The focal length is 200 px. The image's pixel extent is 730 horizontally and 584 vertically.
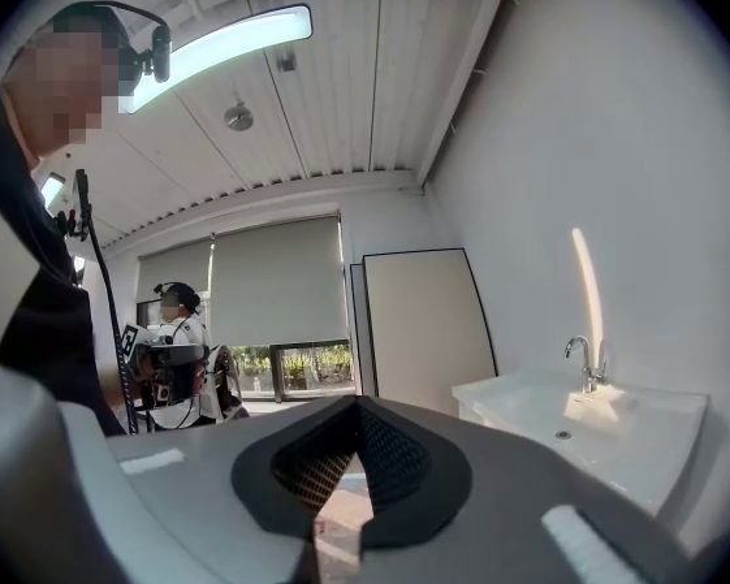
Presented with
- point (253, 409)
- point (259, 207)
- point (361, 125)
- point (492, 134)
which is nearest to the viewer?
point (492, 134)

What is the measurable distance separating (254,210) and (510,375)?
301.8cm

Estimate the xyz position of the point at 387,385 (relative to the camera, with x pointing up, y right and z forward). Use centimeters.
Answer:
(-65.6, 15.6, 128.8)

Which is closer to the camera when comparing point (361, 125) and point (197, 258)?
point (361, 125)

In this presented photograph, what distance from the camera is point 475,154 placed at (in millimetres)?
1246

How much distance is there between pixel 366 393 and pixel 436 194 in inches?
86.76

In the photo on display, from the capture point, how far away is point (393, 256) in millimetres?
1662

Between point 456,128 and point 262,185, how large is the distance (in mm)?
2188

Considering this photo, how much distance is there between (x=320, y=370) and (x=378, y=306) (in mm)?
1205

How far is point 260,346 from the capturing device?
2120 millimetres

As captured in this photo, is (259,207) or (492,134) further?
(259,207)

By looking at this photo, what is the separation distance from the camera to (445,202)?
73.68 inches

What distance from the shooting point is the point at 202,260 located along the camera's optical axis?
7.429 ft

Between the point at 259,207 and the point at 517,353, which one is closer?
the point at 517,353

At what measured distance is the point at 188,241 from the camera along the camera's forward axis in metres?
2.25

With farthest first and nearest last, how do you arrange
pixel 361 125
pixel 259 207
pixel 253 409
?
pixel 259 207, pixel 253 409, pixel 361 125

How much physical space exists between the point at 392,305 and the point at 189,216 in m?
2.89

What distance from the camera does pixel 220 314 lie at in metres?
2.15

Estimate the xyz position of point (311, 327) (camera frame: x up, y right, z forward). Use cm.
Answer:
(-39.6, -60.5, 215.8)

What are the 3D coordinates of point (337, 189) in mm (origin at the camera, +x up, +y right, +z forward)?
(1203, -315, 2150)

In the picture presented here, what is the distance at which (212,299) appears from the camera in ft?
7.15

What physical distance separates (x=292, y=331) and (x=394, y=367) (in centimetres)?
133.1

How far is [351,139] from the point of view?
167.9cm
